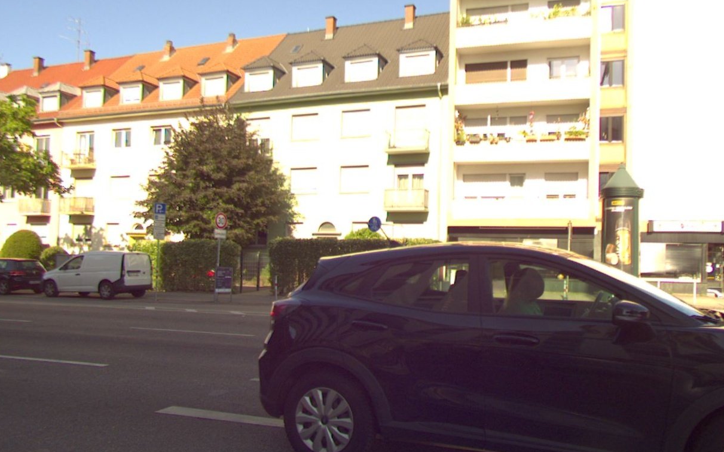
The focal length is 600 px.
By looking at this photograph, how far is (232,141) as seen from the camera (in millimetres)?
31318

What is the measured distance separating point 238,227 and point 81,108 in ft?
61.4

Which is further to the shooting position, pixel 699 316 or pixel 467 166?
pixel 467 166

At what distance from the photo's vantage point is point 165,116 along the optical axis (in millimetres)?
37731

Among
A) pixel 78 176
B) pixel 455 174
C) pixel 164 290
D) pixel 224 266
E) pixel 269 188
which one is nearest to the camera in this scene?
pixel 224 266

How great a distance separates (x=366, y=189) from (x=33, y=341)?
22720 millimetres

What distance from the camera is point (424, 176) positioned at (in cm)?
3080

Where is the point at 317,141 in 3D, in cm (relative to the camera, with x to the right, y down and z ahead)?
(-242, -452, 3329)

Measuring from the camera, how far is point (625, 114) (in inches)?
1169

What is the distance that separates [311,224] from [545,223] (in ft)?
41.5

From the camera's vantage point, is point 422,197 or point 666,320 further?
point 422,197

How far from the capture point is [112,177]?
39156 mm

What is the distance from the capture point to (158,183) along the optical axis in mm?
32703

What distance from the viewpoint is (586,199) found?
92.8ft

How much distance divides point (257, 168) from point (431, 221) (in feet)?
30.7

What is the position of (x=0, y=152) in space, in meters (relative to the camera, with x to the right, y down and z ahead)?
(-16.04, -3.16, 27.30)

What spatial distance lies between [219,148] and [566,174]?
55.5 ft

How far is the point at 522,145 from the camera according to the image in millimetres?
28308

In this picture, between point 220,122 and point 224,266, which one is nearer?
point 224,266

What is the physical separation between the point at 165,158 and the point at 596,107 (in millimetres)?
21413

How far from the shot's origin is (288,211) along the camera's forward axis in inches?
1327

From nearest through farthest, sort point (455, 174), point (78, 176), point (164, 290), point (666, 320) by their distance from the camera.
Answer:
point (666, 320)
point (164, 290)
point (455, 174)
point (78, 176)

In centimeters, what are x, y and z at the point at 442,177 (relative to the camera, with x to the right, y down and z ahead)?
(407, -238, 3014)
